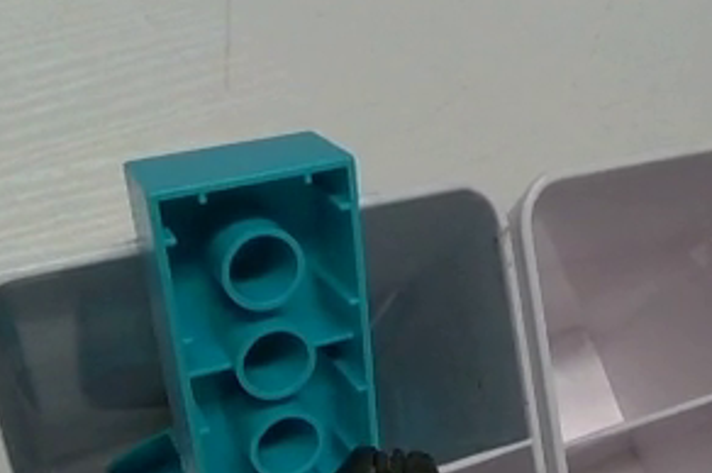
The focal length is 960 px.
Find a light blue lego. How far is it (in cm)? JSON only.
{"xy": [252, 227], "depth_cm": 14.5}
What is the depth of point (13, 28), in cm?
30.1
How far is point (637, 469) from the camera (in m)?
0.320
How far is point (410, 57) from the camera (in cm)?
34.4
